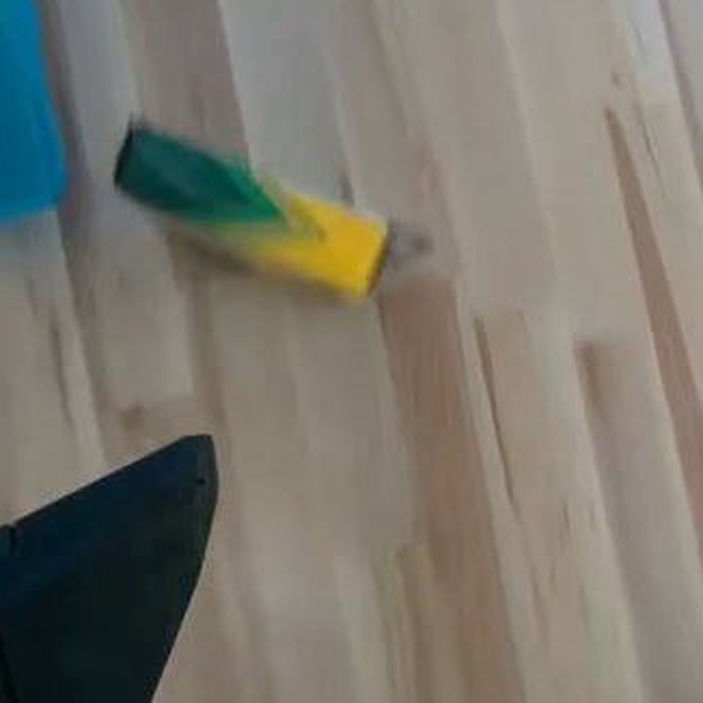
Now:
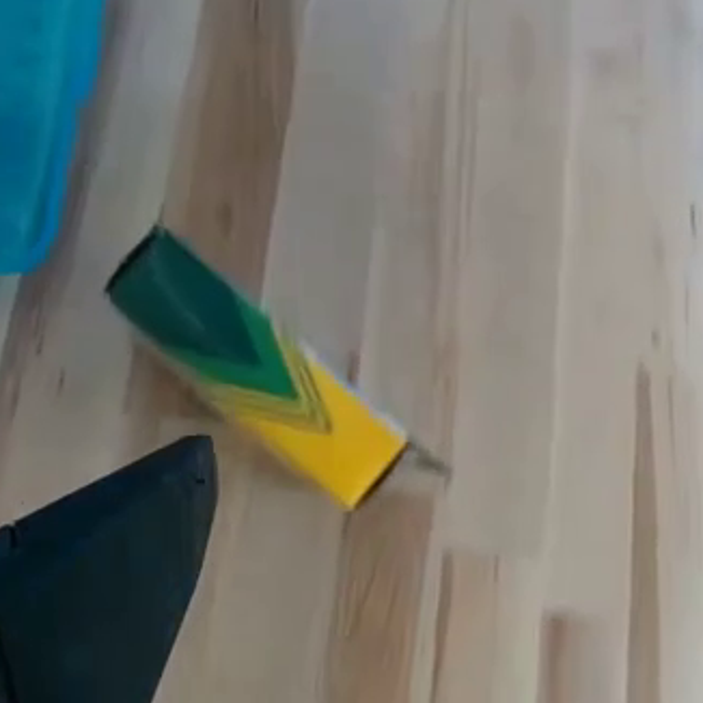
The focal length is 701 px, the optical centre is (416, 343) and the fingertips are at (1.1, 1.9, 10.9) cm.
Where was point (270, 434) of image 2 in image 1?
[284, 258]
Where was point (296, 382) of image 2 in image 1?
[281, 208]
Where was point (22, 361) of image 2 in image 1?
[85, 271]
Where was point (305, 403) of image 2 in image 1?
[295, 222]
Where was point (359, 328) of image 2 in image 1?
[339, 148]
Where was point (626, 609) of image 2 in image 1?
[646, 319]
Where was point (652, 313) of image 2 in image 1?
[608, 61]
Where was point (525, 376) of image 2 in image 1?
[498, 147]
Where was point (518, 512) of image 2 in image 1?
[527, 267]
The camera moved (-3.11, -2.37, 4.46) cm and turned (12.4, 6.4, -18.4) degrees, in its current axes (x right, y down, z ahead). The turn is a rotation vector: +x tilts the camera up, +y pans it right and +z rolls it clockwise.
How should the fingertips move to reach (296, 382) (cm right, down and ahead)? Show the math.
Same point in image 1: (281, 208)
Lens distortion: small
Corrected for the turn = (281, 208) rotated by (-12.4, -6.4, 18.4) degrees = (229, 309)
Shift in y = 309 − 382 = -73 px
Pixels from centre = 309 − 343 = -34 px
Depth = (focal length × move down − pixels from centre × move ahead) / shift = (701 × (-2.37) − (-34) × 4.46) / (-73) = (-1661.37 − (-151.64)) / (-73) = -1509.73 / (-73) = 20.7 cm
Right of the camera = (x − centre x) × depth / focal length = (296 − 416) × 20.7 / 701 = -3.5 cm
Down from the camera = (y − centre y) × depth / focal length = (382 − 343) × 20.7 / 701 = 1.2 cm
From the fingertips = (right, down, depth) − fingertips = (-3.5, 1.2, 20.7) − (1.1, 1.9, 10.9) = (-4.6, -0.7, 9.8) cm
Between the fingers? no
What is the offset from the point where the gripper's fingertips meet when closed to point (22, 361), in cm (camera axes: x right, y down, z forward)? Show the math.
Same point in image 1: (85, 271)
Lens distortion: small
Corrected for the turn = (85, 271) rotated by (-12.4, -6.4, 18.4) degrees = (9, 303)
Shift in y = 303 − 361 = -58 px
Pixels from centre = 303 − 343 = -40 px
Depth = (focal length × move down − pixels from centre × move ahead) / shift = (701 × (-2.37) − (-40) × 4.46) / (-58) = (-1661.37 − (-178.4)) / (-58) = -1482.97 / (-58) = 25.6 cm
Right of the camera ≈ -14.6 cm
Down from the camera ≈ 0.6 cm
From the fingertips = (right, down, depth) − fingertips = (-14.6, 0.6, 25.6) − (1.1, 1.9, 10.9) = (-15.7, -1.3, 14.7) cm
Between the fingers? no
